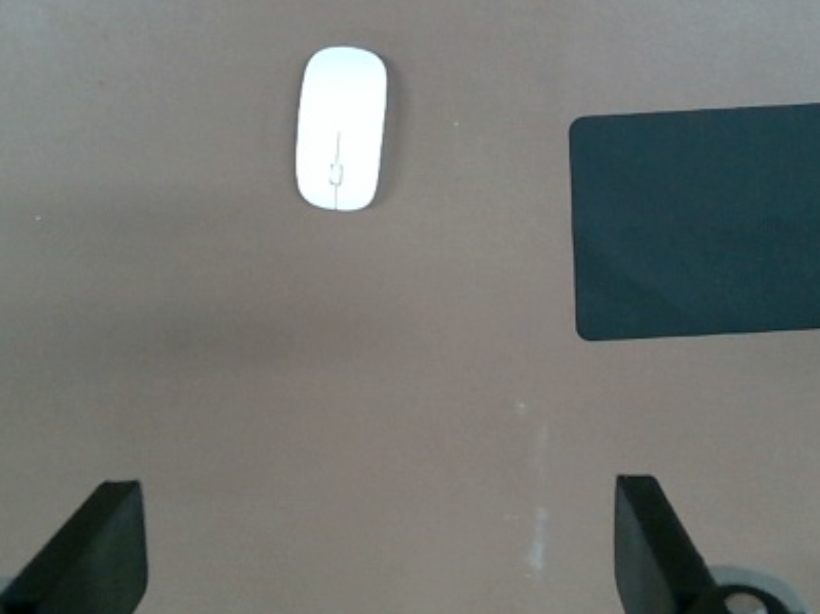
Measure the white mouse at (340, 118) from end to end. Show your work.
Physical span ≈ 10.9 cm
Opposite edges: (332, 207), (348, 48)
Span in pixels = √((348 - 332)² + (207 - 48)²) = 160 px
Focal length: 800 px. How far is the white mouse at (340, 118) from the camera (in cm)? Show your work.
Distance from the camera = focal length × physical span / span in pixels = 800 × 10.9 / 160 = 54.5 cm
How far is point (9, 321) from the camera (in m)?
0.578
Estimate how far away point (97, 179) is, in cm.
56.0
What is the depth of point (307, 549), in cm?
60.1
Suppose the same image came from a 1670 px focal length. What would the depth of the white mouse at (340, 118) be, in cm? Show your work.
Distance from the camera = focal length × physical span / span in pixels = 1670 × 10.9 / 160 = 113.8 cm
